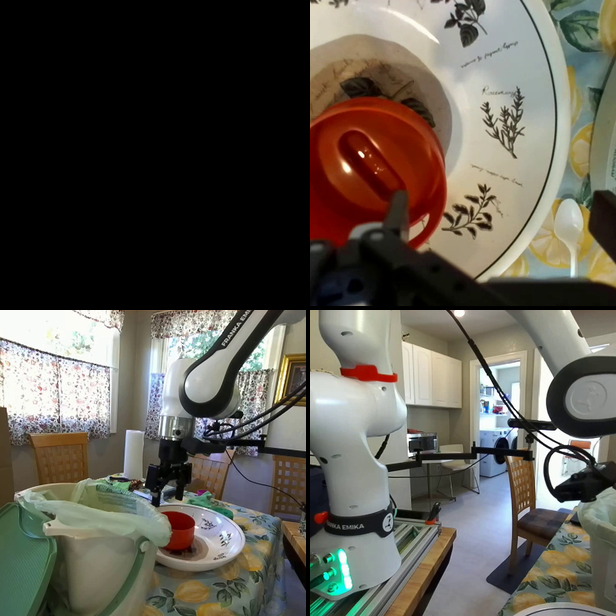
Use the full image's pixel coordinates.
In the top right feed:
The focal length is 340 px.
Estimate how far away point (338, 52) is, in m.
0.278
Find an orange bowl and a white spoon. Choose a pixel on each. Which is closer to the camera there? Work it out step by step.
Orange bowl: pixel (349, 167), depth ≈ 29.6 cm
White spoon: pixel (569, 222), depth ≈ 34.5 cm
Comparison: 29.6 < 34.5
Closer: orange bowl
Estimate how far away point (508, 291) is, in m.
0.092
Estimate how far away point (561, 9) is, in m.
0.289
